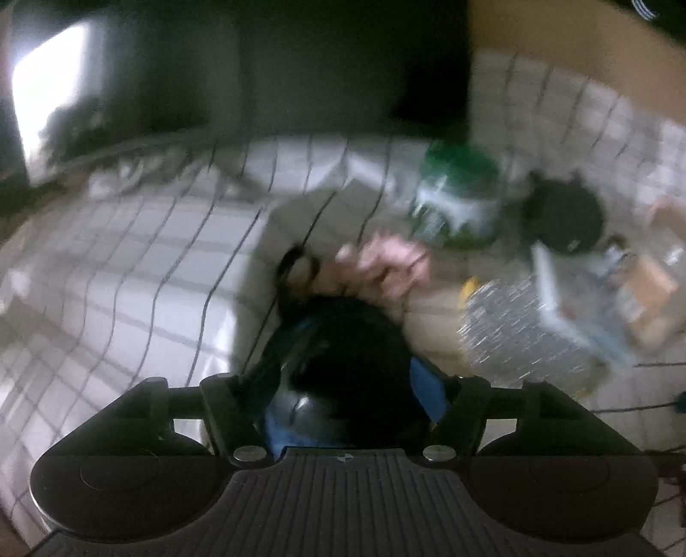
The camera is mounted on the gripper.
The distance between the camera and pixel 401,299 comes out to 24.1 centimetres.
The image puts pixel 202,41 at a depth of 22.7 centimetres.
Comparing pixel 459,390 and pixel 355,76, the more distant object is pixel 355,76.
